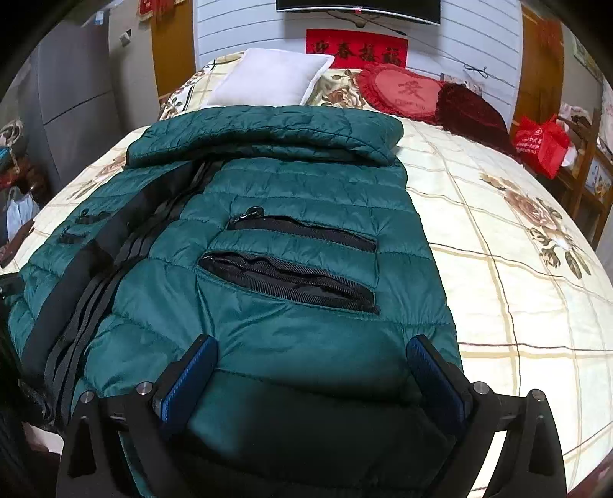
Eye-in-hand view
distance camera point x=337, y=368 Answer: 3.7 inches
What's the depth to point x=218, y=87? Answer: 26.0 inches
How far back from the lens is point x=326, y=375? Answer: 3.6 inches
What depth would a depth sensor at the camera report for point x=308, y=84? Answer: 26.4 inches
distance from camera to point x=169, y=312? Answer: 4.1 inches
